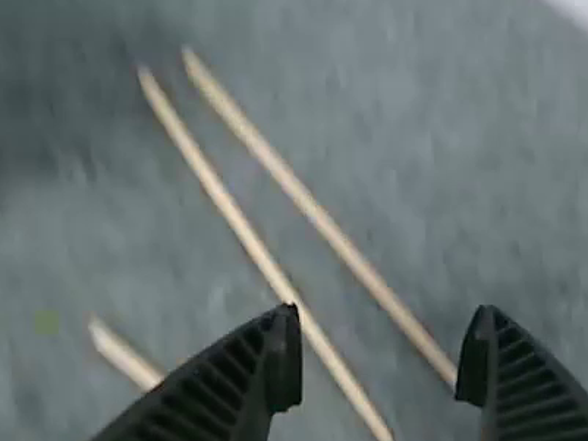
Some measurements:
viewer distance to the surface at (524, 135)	325 millimeters
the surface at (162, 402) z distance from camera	103 millimeters
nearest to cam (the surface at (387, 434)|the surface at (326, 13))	the surface at (387, 434)
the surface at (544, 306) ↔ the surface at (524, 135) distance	87 millimeters
